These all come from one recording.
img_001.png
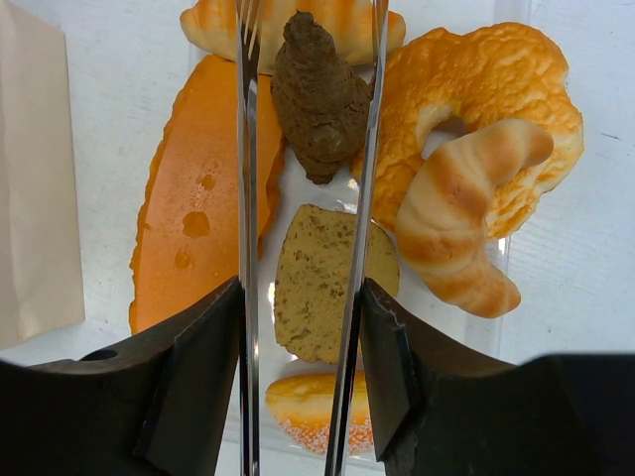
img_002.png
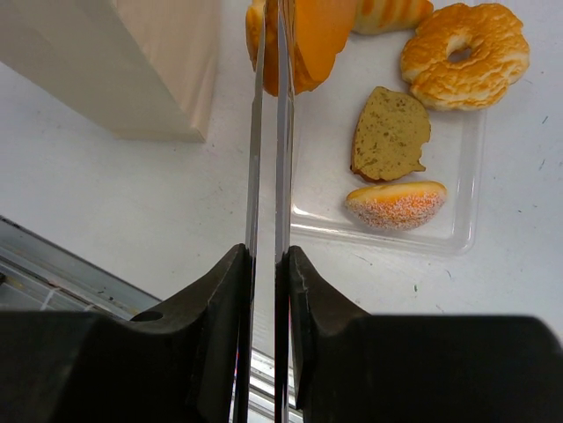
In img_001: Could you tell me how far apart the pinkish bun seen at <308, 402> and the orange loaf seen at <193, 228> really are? 0.140 m
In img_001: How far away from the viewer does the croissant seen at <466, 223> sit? 0.205 m
